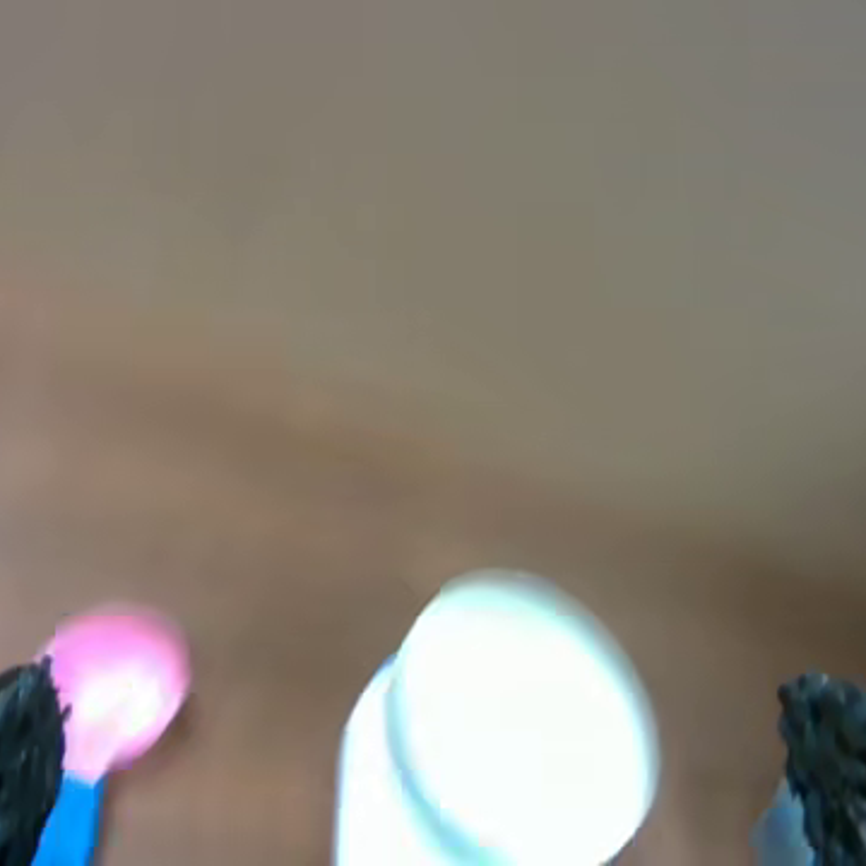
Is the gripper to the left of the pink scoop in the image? no
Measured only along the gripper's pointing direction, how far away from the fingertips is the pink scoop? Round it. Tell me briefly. 28 cm from the fingertips.
